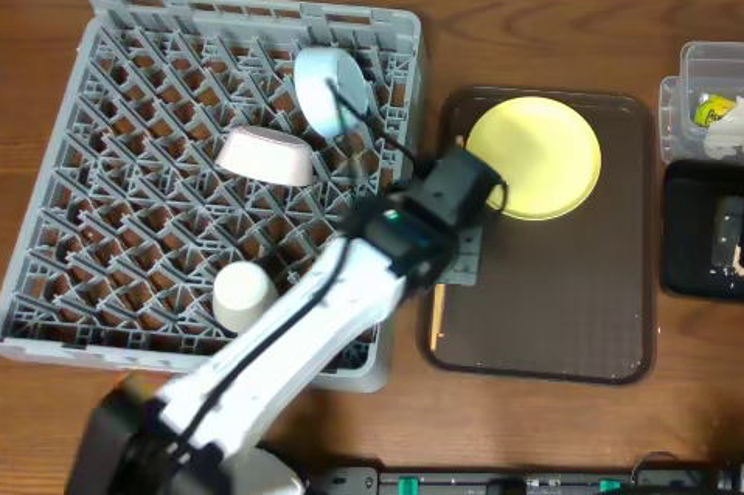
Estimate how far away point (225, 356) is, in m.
0.450
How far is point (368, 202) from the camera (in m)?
0.555
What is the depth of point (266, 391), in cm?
44.2
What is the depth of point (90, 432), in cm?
41.8
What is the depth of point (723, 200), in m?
0.679
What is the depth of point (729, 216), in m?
0.676
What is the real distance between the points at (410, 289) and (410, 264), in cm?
4.3
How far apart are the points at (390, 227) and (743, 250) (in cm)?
33.6
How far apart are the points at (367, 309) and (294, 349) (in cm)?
6.4
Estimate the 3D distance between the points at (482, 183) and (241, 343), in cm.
25.3
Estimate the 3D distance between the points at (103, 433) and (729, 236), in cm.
54.3
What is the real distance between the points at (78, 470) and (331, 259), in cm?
20.4
